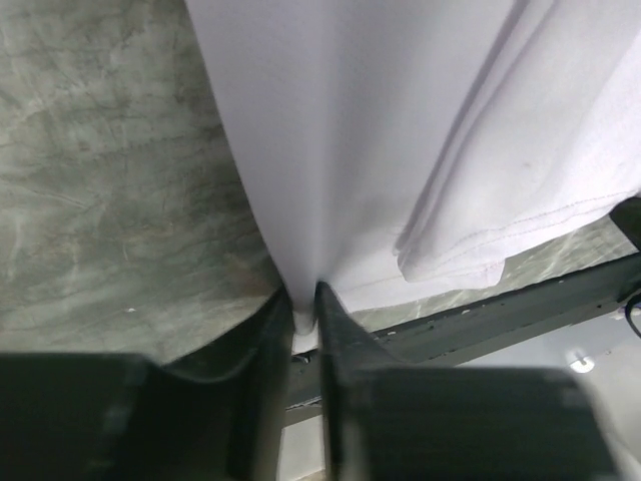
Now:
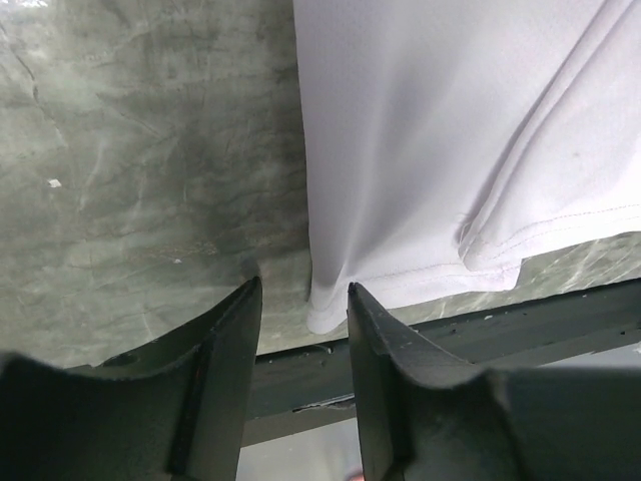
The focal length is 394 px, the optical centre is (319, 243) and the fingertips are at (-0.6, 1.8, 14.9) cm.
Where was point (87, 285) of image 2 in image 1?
[36, 342]
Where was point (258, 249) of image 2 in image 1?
[217, 288]
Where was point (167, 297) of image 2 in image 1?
[127, 340]
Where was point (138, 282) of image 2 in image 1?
[92, 332]
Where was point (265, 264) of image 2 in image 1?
[227, 299]
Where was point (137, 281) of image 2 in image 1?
[91, 331]
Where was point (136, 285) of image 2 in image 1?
[91, 335]
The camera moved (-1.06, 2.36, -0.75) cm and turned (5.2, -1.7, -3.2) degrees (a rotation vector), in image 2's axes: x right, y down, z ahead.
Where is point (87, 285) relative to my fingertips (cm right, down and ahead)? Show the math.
Same point in image 1: (36, 342)
Lens distortion: small
With the camera's turn undone = (36, 342) rotated by (-5.2, 1.7, 3.2) degrees = (40, 363)
Parallax in y = 363 - 285 = 78 px
Pixels from centre = 363 - 243 = 120 px
Depth = (focal length * move down - pixels from centre * move ahead) / parallax = (394 * 2.36 - 120 * (-0.75)) / 78 = (929.84 - (-90)) / 78 = 1019.84 / 78 = 13.1 cm
Right of the camera = (x - centre x) * depth / focal length = (87 - 319) * 13.1 / 394 = -7.7 cm
Down from the camera = (y - centre y) * depth / focal length = (285 - 243) * 13.1 / 394 = 1.4 cm
Offset = (right, down, depth) - fingertips = (-7.7, 1.4, 13.1) - (-0.6, 1.8, 14.9) = (-7.1, -0.4, -1.8) cm
Would the fingertips close on that exact spot? no
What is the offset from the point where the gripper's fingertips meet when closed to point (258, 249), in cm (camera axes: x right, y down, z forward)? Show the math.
Same point in image 1: (217, 288)
Lens distortion: small
With the camera's turn undone = (217, 288) rotated by (-5.2, 1.7, 3.2) degrees = (225, 319)
Parallax in y = 319 - 249 = 70 px
Pixels from centre = 319 - 243 = 76 px
Depth = (focal length * move down - pixels from centre * move ahead) / parallax = (394 * 2.36 - 76 * (-0.75)) / 70 = (929.84 - (-57)) / 70 = 986.84 / 70 = 14.1 cm
Right of the camera = (x - centre x) * depth / focal length = (258 - 319) * 14.1 / 394 = -2.2 cm
Down from the camera = (y - centre y) * depth / focal length = (249 - 243) * 14.1 / 394 = 0.2 cm
Offset = (right, down, depth) - fingertips = (-2.2, 0.2, 14.1) - (-0.6, 1.8, 14.9) = (-1.6, -1.6, -0.8) cm
Would the fingertips close on that exact spot? maybe
